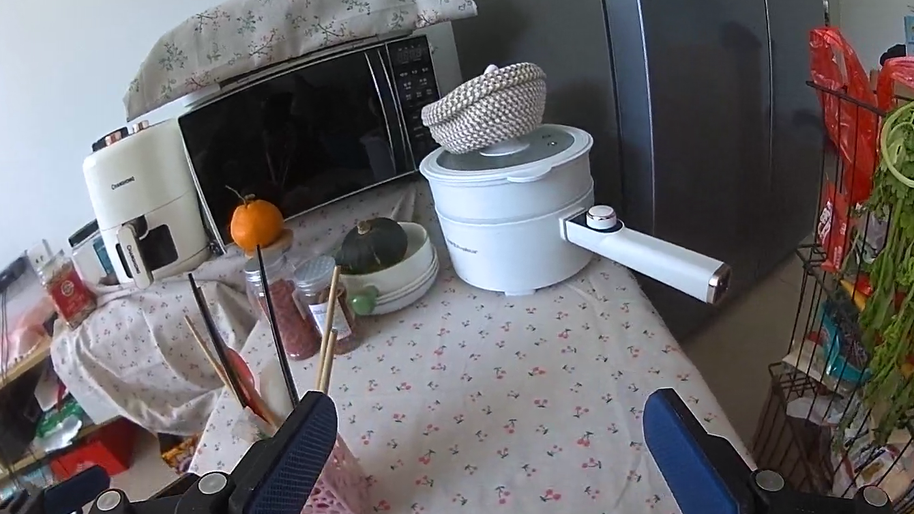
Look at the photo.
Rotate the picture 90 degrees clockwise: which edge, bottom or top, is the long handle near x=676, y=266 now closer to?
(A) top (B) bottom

B

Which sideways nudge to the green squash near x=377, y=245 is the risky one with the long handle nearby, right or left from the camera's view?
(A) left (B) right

B

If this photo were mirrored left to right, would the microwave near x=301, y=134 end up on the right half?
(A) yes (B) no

A

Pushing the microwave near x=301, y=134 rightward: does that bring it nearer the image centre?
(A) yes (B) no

A

